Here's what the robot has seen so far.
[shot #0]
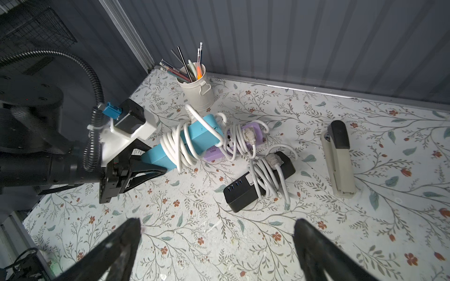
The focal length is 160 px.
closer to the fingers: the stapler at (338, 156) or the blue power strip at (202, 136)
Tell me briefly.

The blue power strip.

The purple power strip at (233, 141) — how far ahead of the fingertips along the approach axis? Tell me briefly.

About 27.2cm.

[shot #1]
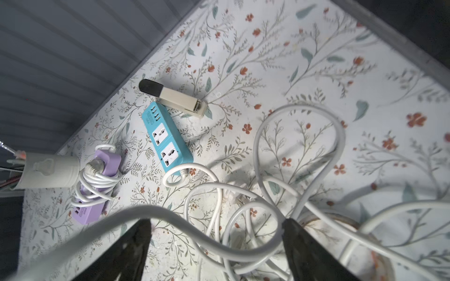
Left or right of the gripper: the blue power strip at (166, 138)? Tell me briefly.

Left, I think.

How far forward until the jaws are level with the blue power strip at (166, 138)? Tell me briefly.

21.2cm.

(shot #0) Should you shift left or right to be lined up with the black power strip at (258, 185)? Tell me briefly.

Right, that's it.

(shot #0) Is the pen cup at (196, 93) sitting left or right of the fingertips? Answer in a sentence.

It's left for the pen cup at (196, 93).

